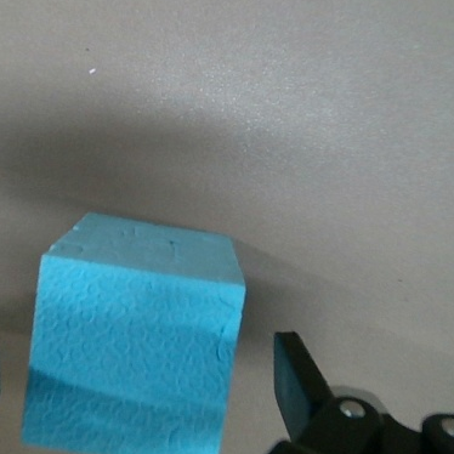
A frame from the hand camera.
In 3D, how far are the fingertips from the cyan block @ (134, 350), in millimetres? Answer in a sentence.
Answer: The distance from the fingertips to the cyan block @ (134, 350) is 40 millimetres.
